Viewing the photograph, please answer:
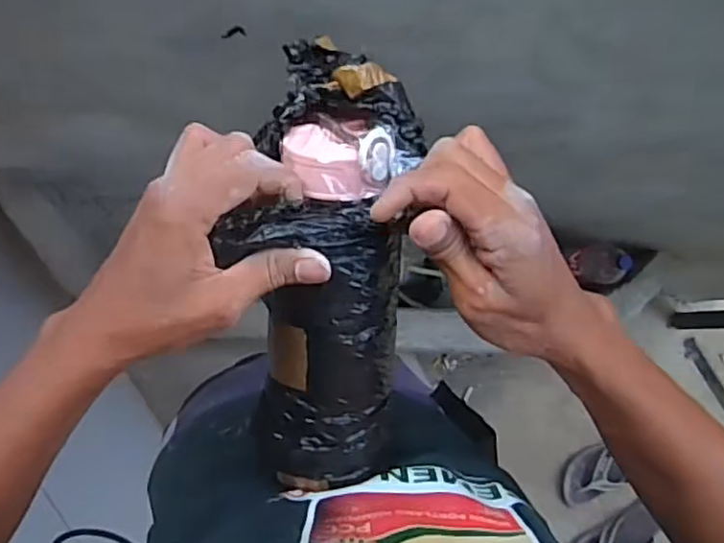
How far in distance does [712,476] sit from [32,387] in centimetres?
38.3

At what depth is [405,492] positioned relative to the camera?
1.406 ft

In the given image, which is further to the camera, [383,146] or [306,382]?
[306,382]

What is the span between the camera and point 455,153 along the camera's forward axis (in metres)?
0.343

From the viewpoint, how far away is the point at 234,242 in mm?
349

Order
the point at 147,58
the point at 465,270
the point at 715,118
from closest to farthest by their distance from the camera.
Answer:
the point at 465,270
the point at 147,58
the point at 715,118

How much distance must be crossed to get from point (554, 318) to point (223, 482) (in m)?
0.292

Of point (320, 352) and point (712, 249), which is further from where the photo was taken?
point (712, 249)

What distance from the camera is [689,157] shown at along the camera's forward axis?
142.6cm

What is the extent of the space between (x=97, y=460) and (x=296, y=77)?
1156 mm

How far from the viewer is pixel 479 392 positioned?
58.99 inches

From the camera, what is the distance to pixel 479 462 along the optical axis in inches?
20.56

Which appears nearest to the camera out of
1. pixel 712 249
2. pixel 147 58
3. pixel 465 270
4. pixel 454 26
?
pixel 465 270

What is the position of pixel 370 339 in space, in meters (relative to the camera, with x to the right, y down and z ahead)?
(0.005, 0.041, 0.403)

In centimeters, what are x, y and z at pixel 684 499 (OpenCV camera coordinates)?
(19.5, 13.8, 39.5)

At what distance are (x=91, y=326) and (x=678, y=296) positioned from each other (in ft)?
5.121

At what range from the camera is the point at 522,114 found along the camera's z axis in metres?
0.832

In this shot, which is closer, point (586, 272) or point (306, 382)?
point (306, 382)

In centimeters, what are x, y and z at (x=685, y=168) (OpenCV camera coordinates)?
(71.3, -22.7, 144.0)

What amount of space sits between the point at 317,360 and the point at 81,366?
13.1 cm

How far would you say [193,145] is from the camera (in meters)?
0.369

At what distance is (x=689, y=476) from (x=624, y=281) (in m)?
1.042

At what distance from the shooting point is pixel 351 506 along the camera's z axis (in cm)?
41.2
